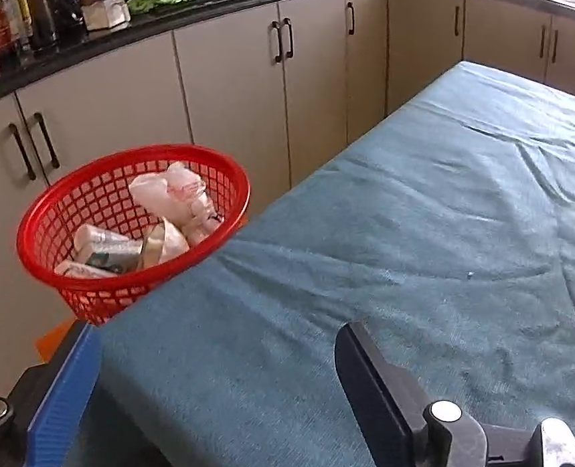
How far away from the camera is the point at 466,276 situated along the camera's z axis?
0.26 metres

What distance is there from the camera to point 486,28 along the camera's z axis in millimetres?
1341

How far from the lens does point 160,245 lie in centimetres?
29.7

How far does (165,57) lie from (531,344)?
0.89 meters

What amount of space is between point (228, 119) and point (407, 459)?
42.95 inches

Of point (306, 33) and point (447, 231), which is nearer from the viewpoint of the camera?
point (447, 231)

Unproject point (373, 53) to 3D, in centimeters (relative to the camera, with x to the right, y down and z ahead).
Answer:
(38.2, -73.9, 158.0)

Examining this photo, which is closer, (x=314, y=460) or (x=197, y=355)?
(x=314, y=460)

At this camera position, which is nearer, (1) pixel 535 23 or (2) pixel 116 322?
(2) pixel 116 322

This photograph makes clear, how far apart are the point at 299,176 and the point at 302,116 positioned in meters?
0.23

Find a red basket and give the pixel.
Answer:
(133, 228)

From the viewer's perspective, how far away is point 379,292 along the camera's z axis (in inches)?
9.79

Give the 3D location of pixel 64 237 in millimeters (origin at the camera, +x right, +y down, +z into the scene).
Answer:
(-218, 6, 361)

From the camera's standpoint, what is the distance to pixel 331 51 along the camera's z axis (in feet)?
4.42

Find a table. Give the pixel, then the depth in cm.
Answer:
(492, 264), 26.5 cm

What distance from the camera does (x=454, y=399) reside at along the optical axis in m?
0.19

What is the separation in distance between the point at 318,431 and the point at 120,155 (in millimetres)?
333

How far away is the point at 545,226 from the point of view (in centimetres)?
29.4

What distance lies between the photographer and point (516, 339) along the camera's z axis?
21.6cm
